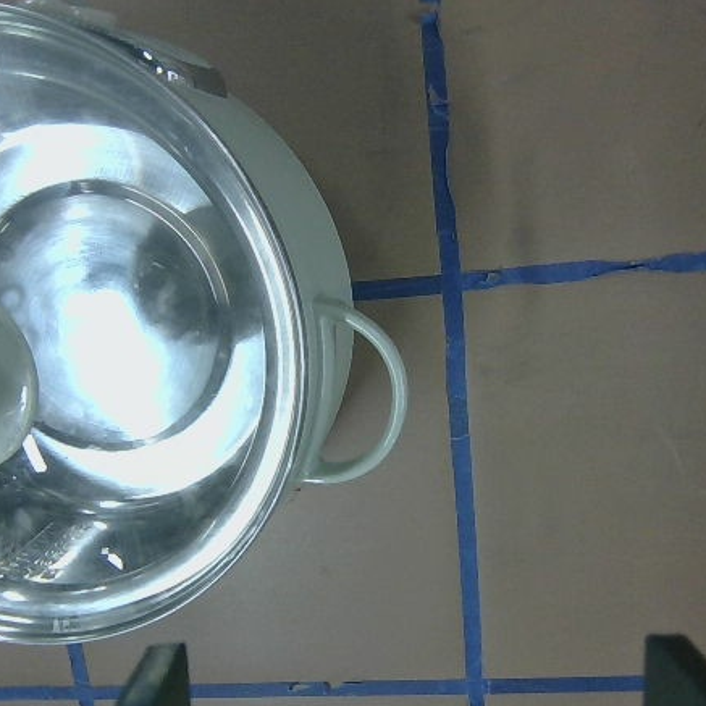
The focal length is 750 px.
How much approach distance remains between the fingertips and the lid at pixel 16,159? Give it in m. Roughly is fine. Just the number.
0.18
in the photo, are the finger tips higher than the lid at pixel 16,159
no
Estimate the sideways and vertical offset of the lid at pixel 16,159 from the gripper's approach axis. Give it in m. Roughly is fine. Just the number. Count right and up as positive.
-0.16, 0.14
